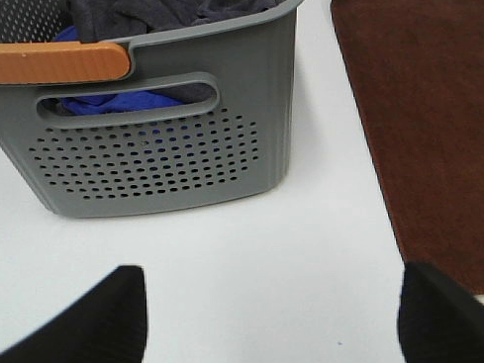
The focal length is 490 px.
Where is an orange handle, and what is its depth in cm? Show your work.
Pixel: (40, 60)
Endpoints: (43, 42), (43, 84)
Apparent span = 84 − 42 = 42 px
Real span ≈ 2.5 cm
Distance from the camera = focal length × real span / apparent span = 490 × 2.5 / 42 = 29.2 cm
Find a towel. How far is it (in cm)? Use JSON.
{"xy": [470, 113], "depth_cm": 51.3}
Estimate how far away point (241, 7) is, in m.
0.502
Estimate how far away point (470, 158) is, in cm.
47.3
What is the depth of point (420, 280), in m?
0.106
